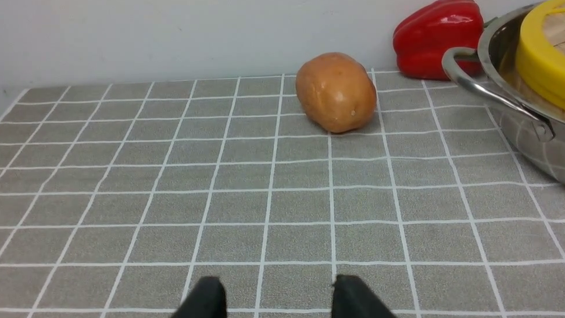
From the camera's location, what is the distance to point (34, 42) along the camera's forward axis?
555 mm

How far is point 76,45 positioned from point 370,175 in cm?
35.0

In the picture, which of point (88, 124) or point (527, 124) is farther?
point (88, 124)

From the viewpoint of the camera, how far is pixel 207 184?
0.40 meters

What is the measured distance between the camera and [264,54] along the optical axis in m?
0.56

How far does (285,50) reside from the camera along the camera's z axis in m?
0.56

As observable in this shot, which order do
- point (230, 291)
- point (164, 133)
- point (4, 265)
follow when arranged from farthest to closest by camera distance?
point (164, 133), point (4, 265), point (230, 291)

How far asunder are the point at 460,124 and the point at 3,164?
391mm

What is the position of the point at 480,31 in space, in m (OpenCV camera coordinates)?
(0.182, -0.117, 0.497)

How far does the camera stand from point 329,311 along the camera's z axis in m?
0.29

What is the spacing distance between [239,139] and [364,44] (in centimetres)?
19.0

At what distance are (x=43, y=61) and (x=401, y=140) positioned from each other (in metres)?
0.39

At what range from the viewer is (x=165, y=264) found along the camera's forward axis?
0.33 metres

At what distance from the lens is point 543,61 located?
356 millimetres

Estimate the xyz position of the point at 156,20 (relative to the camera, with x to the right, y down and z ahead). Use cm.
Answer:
(-13.0, -14.2, 54.2)

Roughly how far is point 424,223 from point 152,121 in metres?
0.27

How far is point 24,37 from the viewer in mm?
551

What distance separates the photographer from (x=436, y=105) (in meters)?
0.49

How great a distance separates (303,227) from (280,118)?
6.06 inches

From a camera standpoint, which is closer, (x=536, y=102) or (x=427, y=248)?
(x=427, y=248)

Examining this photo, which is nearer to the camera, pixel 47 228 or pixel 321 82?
pixel 47 228

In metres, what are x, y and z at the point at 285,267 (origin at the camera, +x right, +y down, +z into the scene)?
(0.002, 0.068, 0.325)

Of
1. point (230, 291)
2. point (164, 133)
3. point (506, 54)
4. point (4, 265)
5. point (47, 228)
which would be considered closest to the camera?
point (230, 291)
